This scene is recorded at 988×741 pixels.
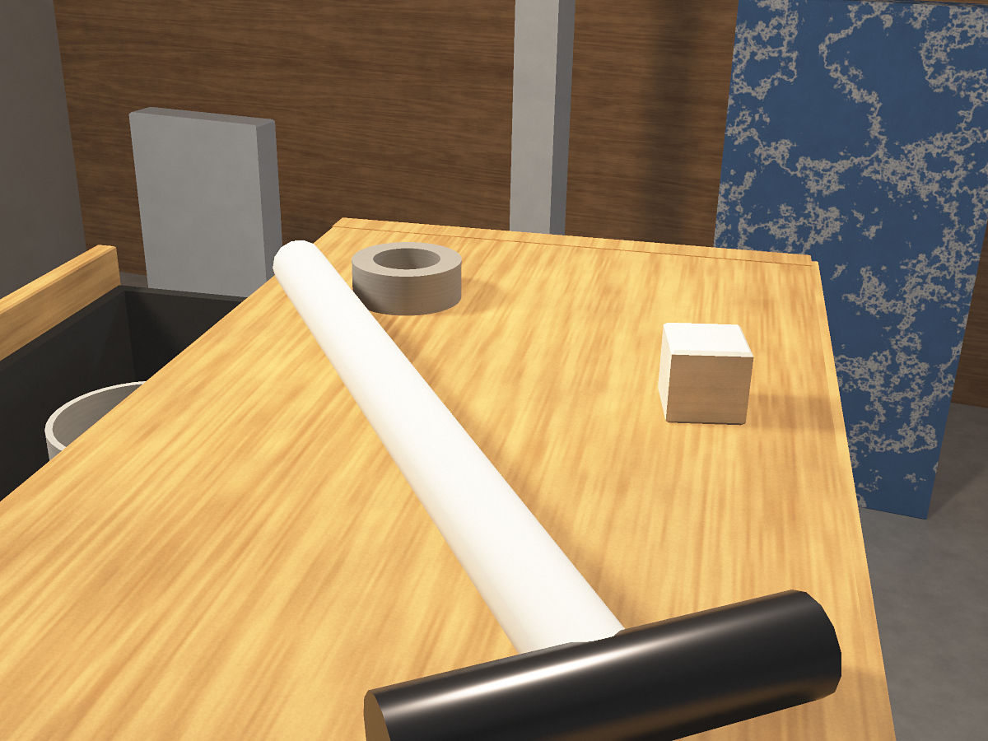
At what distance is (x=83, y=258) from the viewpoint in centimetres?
64.4

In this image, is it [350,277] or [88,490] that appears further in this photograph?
[350,277]

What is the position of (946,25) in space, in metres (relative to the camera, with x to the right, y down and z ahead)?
(0.959, -0.732, 2.378)

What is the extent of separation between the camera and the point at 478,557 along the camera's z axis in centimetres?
30.1

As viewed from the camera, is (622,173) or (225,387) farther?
(622,173)

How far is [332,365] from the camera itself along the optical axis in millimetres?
462

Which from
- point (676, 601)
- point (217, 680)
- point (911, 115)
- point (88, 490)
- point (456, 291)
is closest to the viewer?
point (217, 680)

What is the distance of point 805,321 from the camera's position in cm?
51.9

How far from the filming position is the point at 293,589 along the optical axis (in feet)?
1.04

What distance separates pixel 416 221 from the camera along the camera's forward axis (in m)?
3.87

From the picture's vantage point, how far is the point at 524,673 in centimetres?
24.6

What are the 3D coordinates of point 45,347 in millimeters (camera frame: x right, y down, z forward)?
(-237, -12, 592)

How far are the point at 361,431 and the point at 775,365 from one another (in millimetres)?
180

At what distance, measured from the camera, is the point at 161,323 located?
0.67 meters

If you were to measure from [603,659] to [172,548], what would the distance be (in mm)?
148

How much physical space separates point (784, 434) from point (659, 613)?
0.13 meters

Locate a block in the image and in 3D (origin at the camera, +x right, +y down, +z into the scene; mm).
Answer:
[705,374], at (77, 1, 410)

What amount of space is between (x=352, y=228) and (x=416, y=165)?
3213mm
